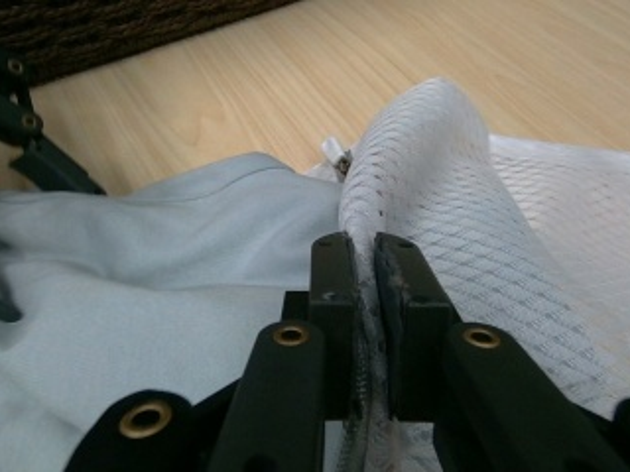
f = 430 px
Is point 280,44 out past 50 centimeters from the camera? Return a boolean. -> False
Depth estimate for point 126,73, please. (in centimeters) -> 26.3
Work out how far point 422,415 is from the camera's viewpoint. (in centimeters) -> 7.6
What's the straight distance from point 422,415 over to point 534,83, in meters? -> 0.251
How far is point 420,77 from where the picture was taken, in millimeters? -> 262
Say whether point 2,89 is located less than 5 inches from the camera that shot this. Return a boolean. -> False
